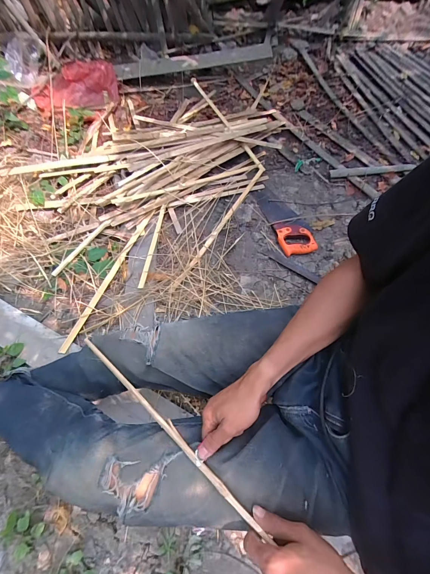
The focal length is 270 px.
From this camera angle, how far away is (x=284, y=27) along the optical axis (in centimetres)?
144.9

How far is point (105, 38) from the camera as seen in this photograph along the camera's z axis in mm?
1284

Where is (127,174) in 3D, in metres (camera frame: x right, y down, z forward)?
(-0.332, -0.424, 1.037)

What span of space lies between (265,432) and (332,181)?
37.81 inches

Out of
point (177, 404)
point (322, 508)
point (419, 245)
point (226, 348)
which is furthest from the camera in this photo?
point (177, 404)

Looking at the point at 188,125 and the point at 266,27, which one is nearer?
the point at 188,125

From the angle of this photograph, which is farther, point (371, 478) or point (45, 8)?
point (45, 8)

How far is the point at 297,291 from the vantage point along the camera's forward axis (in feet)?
2.836

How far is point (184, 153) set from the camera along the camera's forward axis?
1.077m

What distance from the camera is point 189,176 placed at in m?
1.055

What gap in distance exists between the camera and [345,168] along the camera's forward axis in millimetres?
1063

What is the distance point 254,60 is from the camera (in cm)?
132.7

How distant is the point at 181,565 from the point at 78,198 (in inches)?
43.29

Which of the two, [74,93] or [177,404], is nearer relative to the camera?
[177,404]

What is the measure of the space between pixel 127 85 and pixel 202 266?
1.013 metres

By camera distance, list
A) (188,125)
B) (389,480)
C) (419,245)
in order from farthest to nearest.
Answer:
(188,125)
(389,480)
(419,245)

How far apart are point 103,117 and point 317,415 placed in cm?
135.6

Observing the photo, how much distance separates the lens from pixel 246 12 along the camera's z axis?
1.442 metres

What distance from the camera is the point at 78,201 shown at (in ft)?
3.309

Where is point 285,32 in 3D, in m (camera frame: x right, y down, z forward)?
(0.369, -1.337, 1.442)

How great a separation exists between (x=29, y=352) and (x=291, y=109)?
142.6 centimetres

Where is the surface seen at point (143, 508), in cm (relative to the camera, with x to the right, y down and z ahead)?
(-10.3, 31.8, 39.4)

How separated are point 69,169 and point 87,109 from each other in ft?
1.237
